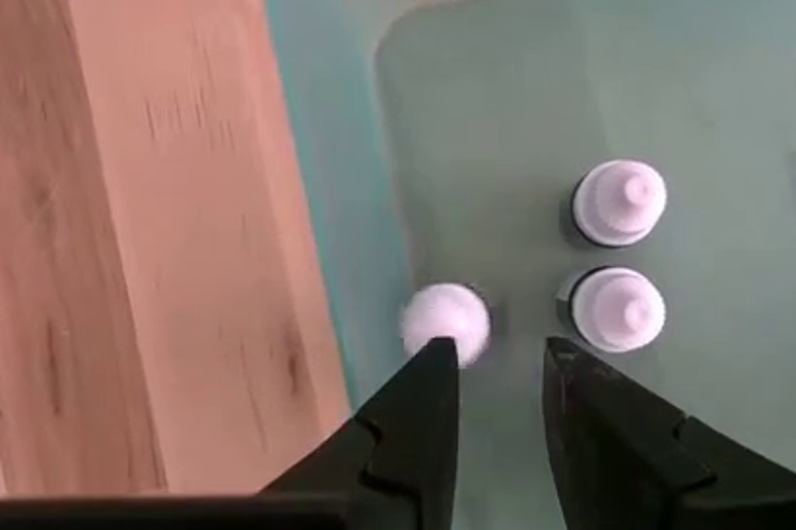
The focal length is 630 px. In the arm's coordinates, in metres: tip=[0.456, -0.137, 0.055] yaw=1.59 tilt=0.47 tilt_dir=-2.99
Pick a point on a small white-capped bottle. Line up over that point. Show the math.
Small white-capped bottle: at (618, 204)
Spot straight below the gripper: (497, 347)
Gap right in the picture ≈ 0.024 m
Gap up in the picture ≈ 0.031 m
Picture right, in the arm's axes = (cos(yaw), sin(yaw)) = (cos(1.59), sin(1.59)) = (-0.019, 1.000)
Picture up, in the arm's axes = (-sin(yaw), cos(yaw)) = (-1.000, -0.019)
Move = gap right · picture right + gap up · picture up = 0.024 · (-0.019, 1.000) + 0.031 · (-1.000, -0.019) = (-0.031, 0.023) m
Target = tip + move = (0.456, -0.137) + (-0.031, 0.023) = (0.425, -0.114) m
Distance to move = √((-0.031)² + 0.023²) = 0.039 m
Already lined up (within 0.02 m)? 0.039 ≥ 0.02, so no
